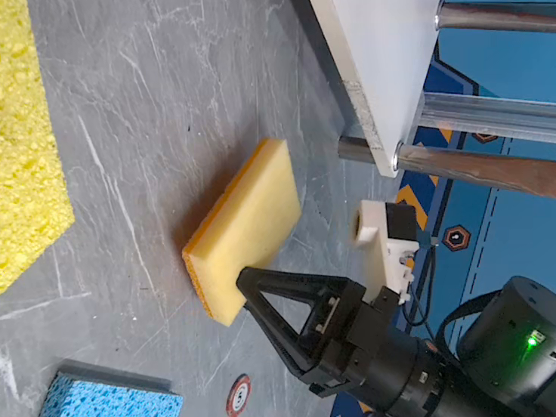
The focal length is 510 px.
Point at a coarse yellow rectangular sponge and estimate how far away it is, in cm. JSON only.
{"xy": [248, 223], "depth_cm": 36.3}
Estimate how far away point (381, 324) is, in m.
0.333
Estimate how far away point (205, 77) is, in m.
0.333
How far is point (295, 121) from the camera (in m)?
0.460
